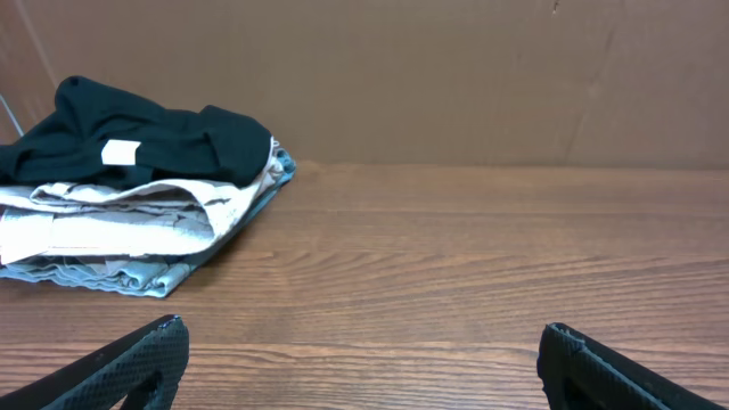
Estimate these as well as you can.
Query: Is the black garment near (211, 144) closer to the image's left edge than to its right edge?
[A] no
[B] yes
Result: [B] yes
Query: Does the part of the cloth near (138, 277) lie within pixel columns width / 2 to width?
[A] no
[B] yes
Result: [A] no
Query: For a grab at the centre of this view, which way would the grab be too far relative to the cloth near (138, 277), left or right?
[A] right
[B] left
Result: [A] right
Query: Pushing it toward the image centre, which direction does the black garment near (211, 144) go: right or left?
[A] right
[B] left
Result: [A] right
